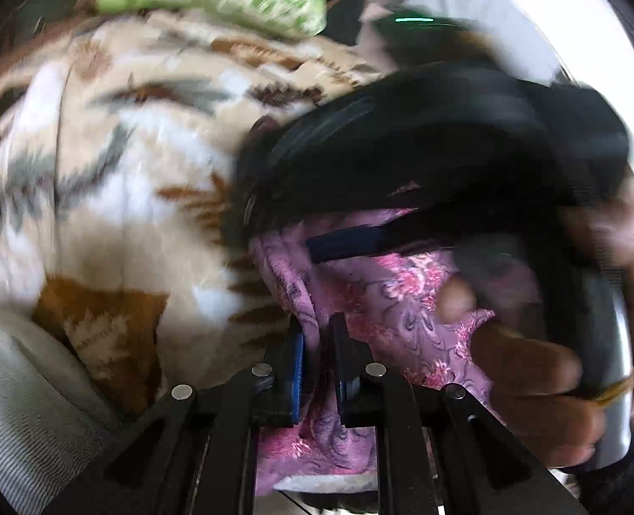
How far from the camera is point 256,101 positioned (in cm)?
26.6

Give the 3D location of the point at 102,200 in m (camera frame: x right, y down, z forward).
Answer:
(-0.147, -0.039, 0.130)

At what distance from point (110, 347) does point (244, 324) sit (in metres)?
0.088

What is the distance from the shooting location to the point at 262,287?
6.76 inches

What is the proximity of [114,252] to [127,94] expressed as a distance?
0.632 feet

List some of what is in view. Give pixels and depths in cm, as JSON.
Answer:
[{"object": "leaf-print blanket", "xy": [121, 203], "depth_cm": 13.7}, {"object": "purple floral garment", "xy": [386, 303], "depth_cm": 17.8}]

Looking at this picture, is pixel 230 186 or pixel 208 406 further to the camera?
pixel 230 186

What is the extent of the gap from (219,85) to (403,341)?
1.104ft

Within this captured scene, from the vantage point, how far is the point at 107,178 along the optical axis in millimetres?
135

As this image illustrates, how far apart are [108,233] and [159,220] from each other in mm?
38

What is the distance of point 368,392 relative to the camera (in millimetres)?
73

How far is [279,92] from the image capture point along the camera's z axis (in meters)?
0.299

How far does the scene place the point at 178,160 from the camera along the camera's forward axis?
0.566 feet

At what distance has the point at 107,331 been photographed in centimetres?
10.9

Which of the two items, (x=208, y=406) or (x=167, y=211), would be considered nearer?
(x=208, y=406)

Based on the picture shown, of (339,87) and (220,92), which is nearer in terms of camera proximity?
(220,92)

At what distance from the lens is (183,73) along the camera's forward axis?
23.5cm

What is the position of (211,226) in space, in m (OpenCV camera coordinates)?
(-0.074, -0.022, 0.170)
